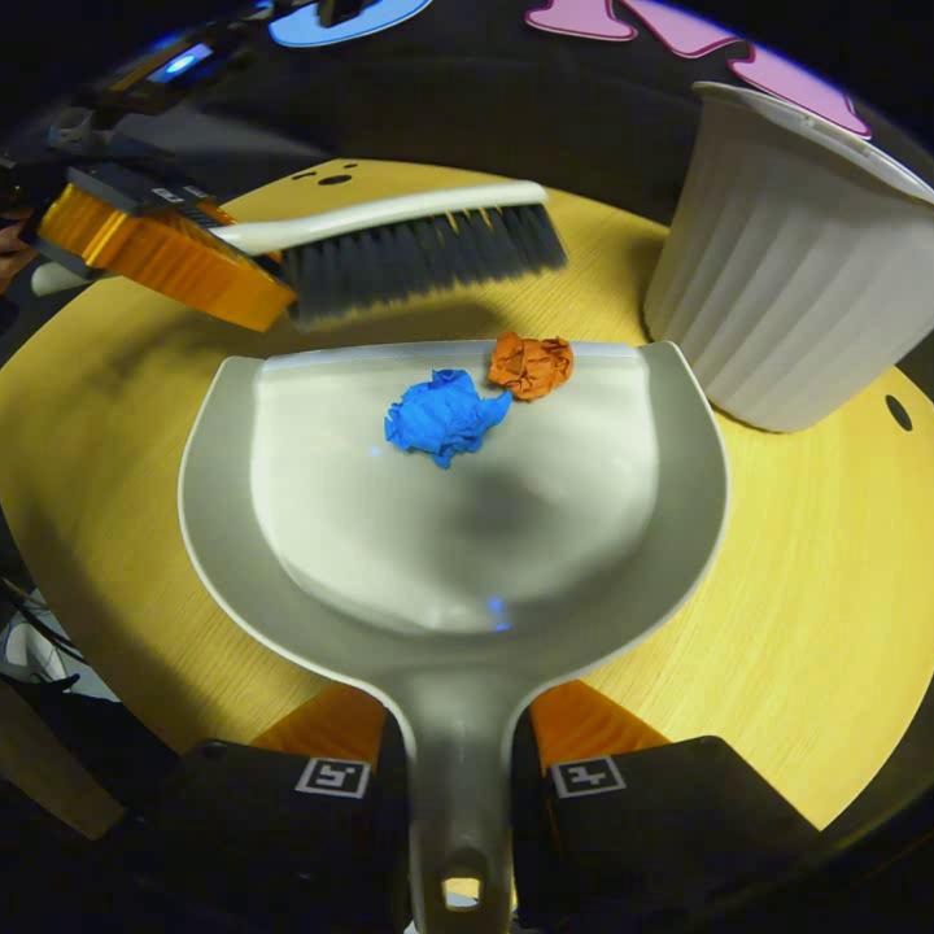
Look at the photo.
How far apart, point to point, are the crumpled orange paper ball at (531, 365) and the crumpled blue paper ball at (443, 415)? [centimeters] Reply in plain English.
approx 4.7 centimetres
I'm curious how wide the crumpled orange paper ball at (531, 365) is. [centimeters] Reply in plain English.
Close to 3.7 centimetres.
